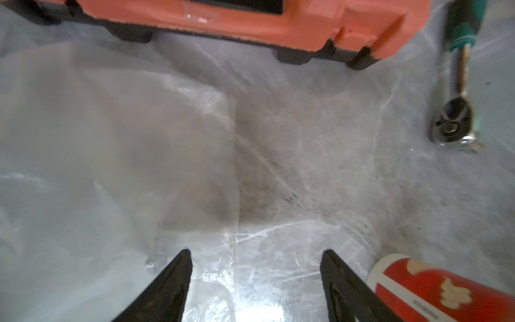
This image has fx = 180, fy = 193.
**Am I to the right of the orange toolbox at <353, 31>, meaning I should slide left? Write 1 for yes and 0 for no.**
0

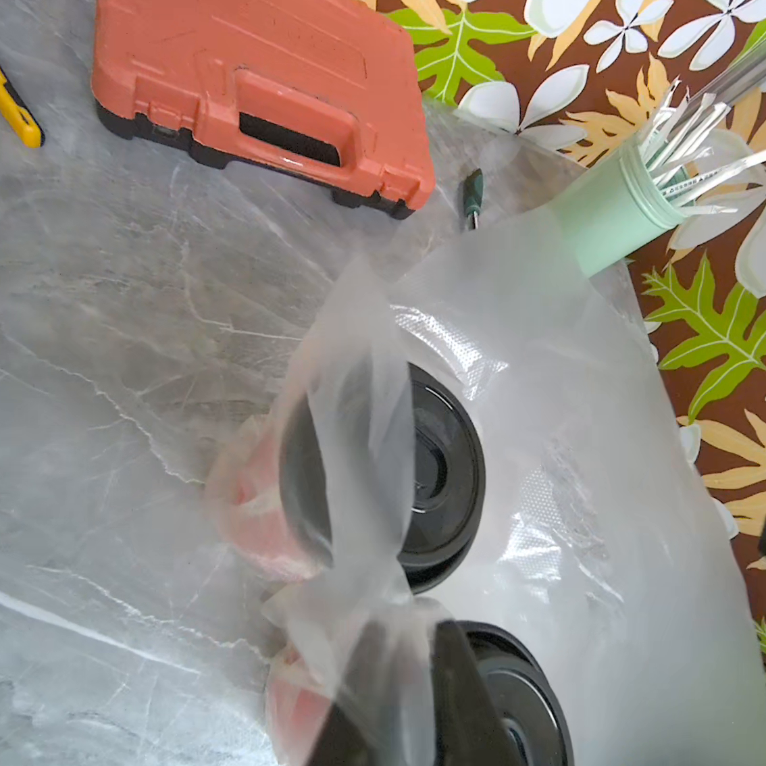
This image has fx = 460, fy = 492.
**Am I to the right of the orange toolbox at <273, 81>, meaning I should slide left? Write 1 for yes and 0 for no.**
1

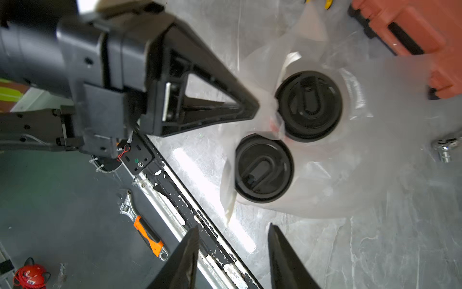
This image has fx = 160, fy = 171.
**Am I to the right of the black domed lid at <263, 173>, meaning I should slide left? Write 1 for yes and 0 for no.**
0

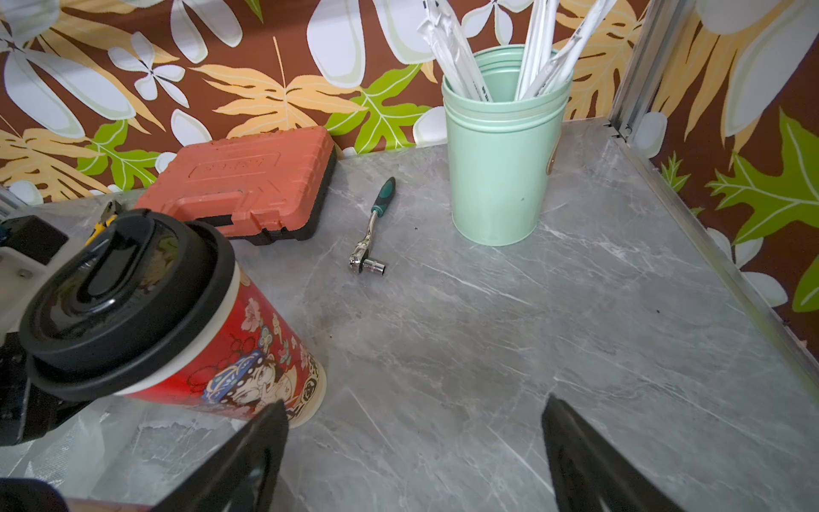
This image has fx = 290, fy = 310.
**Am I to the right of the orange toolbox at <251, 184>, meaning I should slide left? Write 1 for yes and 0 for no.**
1

